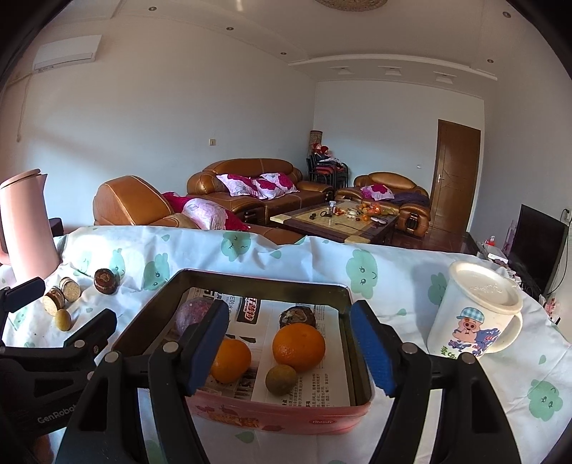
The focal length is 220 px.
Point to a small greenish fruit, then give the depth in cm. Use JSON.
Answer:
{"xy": [281, 379], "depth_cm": 14.7}

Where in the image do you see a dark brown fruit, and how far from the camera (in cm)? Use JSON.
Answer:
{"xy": [297, 317], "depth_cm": 21.6}

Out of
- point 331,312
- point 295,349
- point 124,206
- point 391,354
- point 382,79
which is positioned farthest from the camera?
point 382,79

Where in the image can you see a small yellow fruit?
(63, 320)

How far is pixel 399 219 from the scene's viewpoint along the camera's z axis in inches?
113.83

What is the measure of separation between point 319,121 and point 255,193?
113.25 inches

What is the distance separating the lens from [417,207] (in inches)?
109.55

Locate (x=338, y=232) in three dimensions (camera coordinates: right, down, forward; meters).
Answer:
(0.347, -0.096, 1.506)

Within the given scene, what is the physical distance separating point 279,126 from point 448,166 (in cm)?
321.2

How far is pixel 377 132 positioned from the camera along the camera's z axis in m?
3.59

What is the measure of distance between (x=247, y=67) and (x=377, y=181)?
9.484ft

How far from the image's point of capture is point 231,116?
263.2 cm

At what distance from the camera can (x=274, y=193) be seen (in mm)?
2673

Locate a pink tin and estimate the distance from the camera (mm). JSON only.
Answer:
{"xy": [286, 418], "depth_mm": 107}

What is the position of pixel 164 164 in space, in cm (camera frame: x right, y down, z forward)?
(-141.6, -93.2, 210.6)

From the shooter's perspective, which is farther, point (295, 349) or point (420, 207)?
point (420, 207)

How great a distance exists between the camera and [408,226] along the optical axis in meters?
2.87

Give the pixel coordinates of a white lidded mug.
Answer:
[476, 311]

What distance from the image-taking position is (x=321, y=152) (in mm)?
3956

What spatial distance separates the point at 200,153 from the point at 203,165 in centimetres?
16.6

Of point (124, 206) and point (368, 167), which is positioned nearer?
point (124, 206)

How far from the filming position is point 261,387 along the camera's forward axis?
0.16 metres
